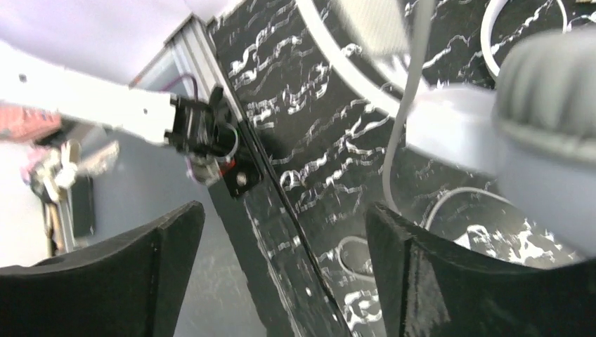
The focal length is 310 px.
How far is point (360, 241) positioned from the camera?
42.6 cm

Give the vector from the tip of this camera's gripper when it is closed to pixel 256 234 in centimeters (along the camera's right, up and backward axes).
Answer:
(-6.2, -8.7, -35.3)

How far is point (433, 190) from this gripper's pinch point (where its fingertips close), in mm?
306

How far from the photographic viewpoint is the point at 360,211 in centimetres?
43.3

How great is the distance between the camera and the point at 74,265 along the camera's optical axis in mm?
70

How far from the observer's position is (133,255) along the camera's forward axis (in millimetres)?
85

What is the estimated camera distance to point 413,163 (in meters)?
0.411

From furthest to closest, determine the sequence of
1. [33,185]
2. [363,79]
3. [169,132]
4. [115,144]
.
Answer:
[33,185] → [115,144] → [363,79] → [169,132]

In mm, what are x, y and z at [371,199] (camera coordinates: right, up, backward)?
(102, -39, -428)

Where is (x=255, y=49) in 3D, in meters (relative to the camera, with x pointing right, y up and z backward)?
(-0.081, 0.230, -0.571)

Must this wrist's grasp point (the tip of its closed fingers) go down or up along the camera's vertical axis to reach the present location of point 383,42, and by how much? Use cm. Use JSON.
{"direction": "up", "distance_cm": 7.6}

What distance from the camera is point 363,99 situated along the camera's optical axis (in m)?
0.459

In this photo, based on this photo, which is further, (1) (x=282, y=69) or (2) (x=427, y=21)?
(1) (x=282, y=69)

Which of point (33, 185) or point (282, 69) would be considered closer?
point (282, 69)

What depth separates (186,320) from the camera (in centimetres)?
53.9

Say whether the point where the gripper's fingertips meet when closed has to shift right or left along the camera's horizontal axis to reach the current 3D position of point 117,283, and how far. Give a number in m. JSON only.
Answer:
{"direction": "left", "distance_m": 0.039}

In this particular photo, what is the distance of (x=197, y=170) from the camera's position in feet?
1.914

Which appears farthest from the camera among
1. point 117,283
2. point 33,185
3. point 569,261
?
point 33,185

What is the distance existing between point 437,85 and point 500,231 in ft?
0.664

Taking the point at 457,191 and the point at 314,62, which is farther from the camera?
the point at 314,62

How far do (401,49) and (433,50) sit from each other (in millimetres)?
338

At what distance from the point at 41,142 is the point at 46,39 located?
40.0cm

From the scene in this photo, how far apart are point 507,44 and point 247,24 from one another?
0.440 meters

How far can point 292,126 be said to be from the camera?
506mm

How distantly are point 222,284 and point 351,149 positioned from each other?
0.313 m

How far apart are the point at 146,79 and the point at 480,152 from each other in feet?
2.519

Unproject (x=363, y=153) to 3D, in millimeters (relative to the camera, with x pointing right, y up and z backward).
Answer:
(94, 27, -445)
